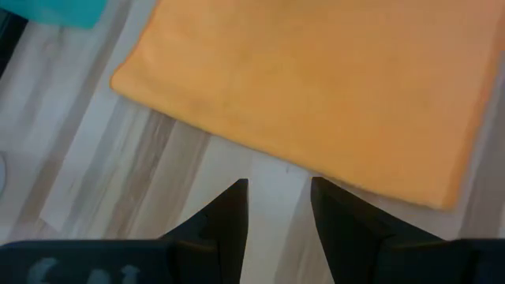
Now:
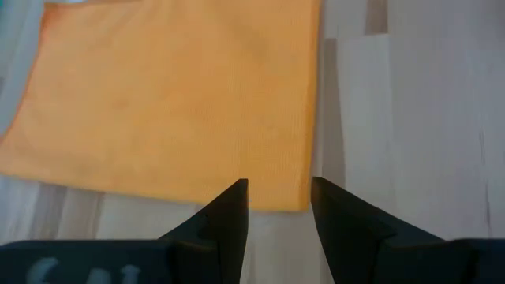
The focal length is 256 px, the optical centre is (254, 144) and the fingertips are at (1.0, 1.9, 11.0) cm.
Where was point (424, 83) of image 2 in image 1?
out of view
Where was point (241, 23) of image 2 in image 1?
out of view
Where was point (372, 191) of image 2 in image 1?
out of view
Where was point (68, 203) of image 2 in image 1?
[174, 135]
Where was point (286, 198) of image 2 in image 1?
[431, 191]
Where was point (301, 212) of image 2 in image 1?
[442, 211]
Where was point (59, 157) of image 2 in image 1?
[173, 89]
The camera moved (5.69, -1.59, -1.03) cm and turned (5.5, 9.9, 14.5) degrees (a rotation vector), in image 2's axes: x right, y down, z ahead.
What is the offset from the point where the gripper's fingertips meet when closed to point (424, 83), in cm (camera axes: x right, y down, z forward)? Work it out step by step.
Same point in image 1: out of view, so can't triangulate
Depth: about 16.4 cm
Right of the camera = (x - centre x) * depth / focal length = (424 - 254) * 16.4 / 256 = 10.9 cm
Down from the camera = (y - centre y) * depth / focal length = (83 - 144) * 16.4 / 256 = -3.9 cm
From the fingertips = (right, down, depth) - fingertips = (10.9, -3.9, 16.4) - (1.0, 1.9, 11.0) = (9.9, -5.8, 5.4) cm
If I closed now, would that point be between the fingertips? no
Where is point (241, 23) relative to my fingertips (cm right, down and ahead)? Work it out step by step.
Same point in image 1: out of view, so can't triangulate
Depth: about 21.4 cm
Right of the camera = (x - centre x) * depth / focal length = (241 - 254) * 21.4 / 256 = -1.1 cm
Down from the camera = (y - centre y) * depth / focal length = (23 - 144) * 21.4 / 256 = -10.1 cm
From the fingertips = (right, down, depth) - fingertips = (-1.1, -10.1, 21.4) - (1.0, 1.9, 11.0) = (-2.1, -12.0, 10.4) cm
If I closed now, would that point be between the fingertips? no
